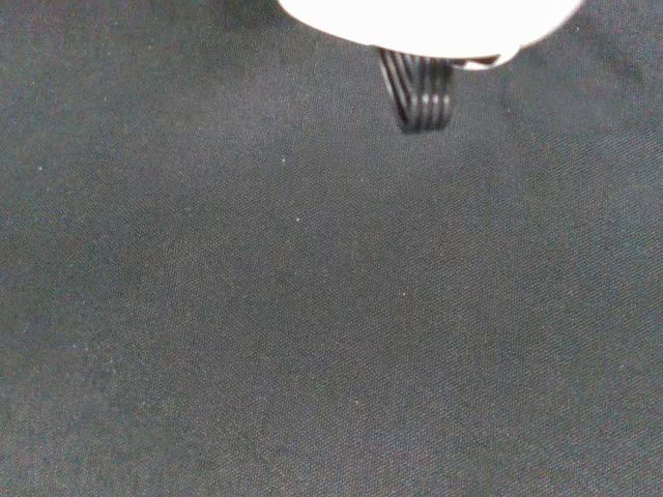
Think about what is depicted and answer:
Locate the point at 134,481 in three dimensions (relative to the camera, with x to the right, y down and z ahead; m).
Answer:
(-0.054, 0.063, 0.172)

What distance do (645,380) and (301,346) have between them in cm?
9.6

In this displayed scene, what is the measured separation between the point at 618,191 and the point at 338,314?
9.0 cm

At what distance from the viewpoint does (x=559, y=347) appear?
0.586 ft

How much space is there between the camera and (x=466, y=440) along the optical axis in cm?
17.4

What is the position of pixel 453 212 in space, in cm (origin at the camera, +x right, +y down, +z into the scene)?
(3.5, -1.1, 18.7)

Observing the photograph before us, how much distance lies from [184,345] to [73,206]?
54mm

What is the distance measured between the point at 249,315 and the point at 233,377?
1.8 cm

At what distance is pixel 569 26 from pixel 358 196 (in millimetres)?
85

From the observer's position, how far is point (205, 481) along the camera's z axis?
0.172 meters

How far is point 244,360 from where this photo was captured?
0.179 metres

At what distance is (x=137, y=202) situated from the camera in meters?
0.189

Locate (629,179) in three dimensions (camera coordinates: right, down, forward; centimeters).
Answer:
(8.7, -2.1, 18.8)

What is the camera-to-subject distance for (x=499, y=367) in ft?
0.583

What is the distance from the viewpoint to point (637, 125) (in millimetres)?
191

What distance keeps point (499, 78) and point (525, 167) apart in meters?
0.029

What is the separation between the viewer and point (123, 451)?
174 millimetres

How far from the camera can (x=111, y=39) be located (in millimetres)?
199
